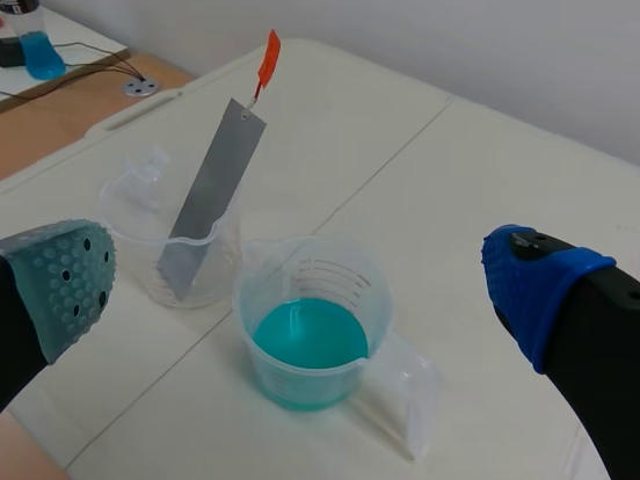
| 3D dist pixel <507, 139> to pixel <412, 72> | 9 in |
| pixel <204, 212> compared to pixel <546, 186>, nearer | pixel <204, 212> |
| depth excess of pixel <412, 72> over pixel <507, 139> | 6 in |
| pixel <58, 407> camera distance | 12 in |
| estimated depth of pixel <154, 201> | 14 in |
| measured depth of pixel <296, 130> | 21 in |
